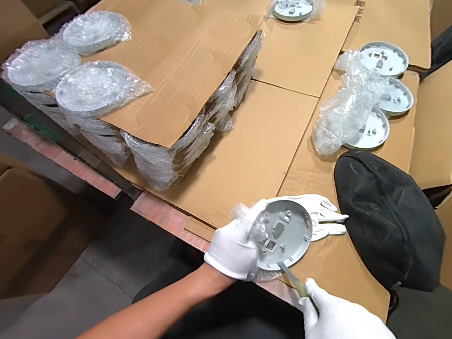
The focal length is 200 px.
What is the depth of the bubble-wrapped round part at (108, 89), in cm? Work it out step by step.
Edge pixels: (59, 106), (130, 71)
Physical size ~ 15.7 cm
Apparent size = sqrt((130 - 59)**2 + (106 - 71)**2) = 79 px
Depth = focal length * physical size / apparent size = 200 * 15.7 / 79 = 39.7 cm
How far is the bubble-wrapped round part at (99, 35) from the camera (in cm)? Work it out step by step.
Edge pixels: (63, 40), (126, 18)
Physical size ~ 15.9 cm
Apparent size = sqrt((126 - 63)**2 + (40 - 18)**2) = 67 px
Depth = focal length * physical size / apparent size = 200 * 15.9 / 67 = 47.5 cm
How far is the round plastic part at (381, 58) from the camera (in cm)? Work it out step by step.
Edge pixels: (361, 47), (407, 68)
Physical size ~ 15.5 cm
Apparent size = sqrt((407 - 361)**2 + (68 - 47)**2) = 51 px
Depth = focal length * physical size / apparent size = 200 * 15.5 / 51 = 60.8 cm
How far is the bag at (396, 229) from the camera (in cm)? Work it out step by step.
Edge pixels: (355, 150), (425, 291)
Physical size ~ 31.3 cm
Apparent size = sqrt((425 - 355)**2 + (291 - 150)**2) = 157 px
Depth = focal length * physical size / apparent size = 200 * 31.3 / 157 = 39.9 cm
